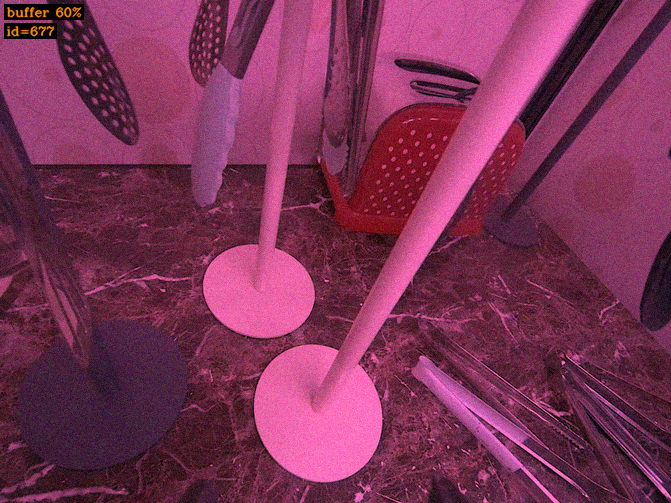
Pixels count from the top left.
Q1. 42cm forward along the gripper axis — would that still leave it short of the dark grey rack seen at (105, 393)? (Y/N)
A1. N.

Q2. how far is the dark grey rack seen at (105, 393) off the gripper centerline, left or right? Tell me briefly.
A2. 19.8cm left, roughly.

